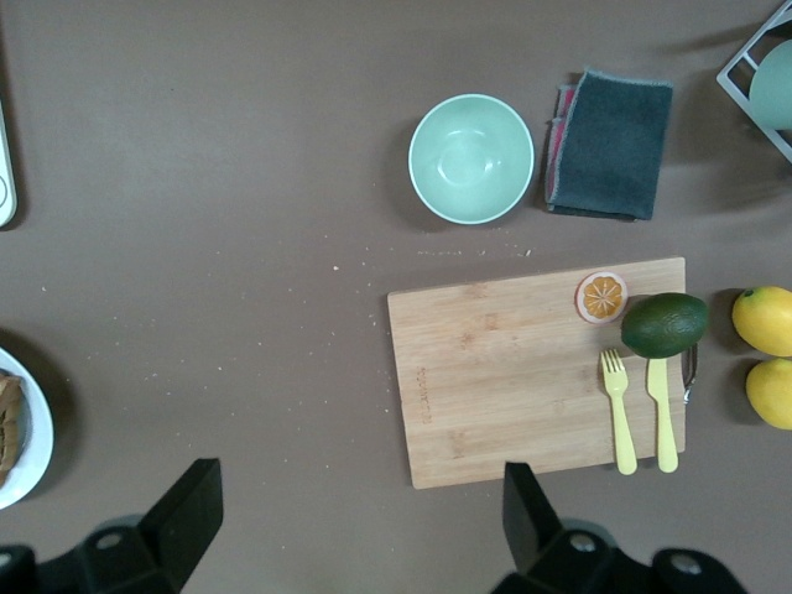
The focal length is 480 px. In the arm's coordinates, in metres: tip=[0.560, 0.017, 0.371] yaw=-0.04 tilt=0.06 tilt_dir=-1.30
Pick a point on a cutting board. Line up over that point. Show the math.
Cutting board: pixel (499, 371)
Where the gripper would land: (379, 294)
Error right in the picture ≈ 0.134 m
Error up in the picture ≈ -0.087 m
Picture right, in the arm's axes = (cos(yaw), sin(yaw)) = (cos(-0.04), sin(-0.04)) = (0.999, -0.040)
Picture up, in the arm's axes = (-sin(yaw), cos(yaw)) = (0.040, 0.999)
Move = error right × picture right + error up × picture up = 0.134 × (0.999, -0.040) + (-0.087) × (0.040, 0.999) = (0.130, -0.092) m
Goal = tip + move = (0.560, 0.017) + (0.130, -0.092) = (0.690, -0.075) m
Length of the move = √(0.130² + (-0.092)²) = 0.159 m
Lined up before moving (within 0.02 m)? 0.159 ≥ 0.02, so no
